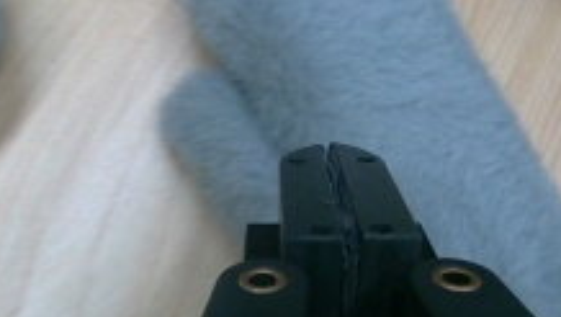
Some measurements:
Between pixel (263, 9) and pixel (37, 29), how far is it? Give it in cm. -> 7.4 centimeters.
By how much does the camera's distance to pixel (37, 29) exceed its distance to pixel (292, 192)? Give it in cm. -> 8.8 centimeters.
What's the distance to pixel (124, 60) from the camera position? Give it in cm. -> 18.3 centimeters.
